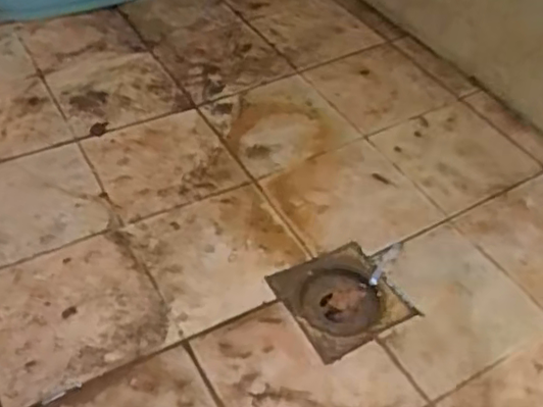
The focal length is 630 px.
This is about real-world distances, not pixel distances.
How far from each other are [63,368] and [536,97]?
23.26 inches

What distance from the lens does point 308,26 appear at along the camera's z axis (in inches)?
34.52

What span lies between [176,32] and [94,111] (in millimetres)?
186

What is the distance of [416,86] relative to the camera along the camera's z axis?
31.56 inches

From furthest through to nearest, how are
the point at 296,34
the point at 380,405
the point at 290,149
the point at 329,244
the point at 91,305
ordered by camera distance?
the point at 296,34 → the point at 290,149 → the point at 329,244 → the point at 91,305 → the point at 380,405

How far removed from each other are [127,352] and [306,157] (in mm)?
299

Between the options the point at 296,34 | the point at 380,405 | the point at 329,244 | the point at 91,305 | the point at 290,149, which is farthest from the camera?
the point at 296,34

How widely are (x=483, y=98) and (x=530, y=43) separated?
8.7 centimetres

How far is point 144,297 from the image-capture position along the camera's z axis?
0.566 m

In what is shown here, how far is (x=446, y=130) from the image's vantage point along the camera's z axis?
29.31 inches

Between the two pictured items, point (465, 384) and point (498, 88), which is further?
point (498, 88)

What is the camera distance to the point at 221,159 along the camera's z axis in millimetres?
697

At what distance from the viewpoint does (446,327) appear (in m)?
0.556

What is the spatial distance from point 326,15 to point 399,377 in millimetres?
578

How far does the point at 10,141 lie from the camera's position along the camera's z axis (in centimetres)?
69.4

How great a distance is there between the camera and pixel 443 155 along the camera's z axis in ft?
2.347

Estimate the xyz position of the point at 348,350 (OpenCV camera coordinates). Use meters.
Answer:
(0.067, 0.127, 0.544)

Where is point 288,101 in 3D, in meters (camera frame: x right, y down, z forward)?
(0.021, -0.125, 0.767)

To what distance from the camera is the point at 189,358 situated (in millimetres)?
529

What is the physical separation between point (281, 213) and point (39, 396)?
284 millimetres

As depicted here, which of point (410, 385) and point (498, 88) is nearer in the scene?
point (410, 385)

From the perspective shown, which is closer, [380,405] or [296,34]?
[380,405]

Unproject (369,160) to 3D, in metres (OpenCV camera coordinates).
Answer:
(0.111, -0.048, 0.708)
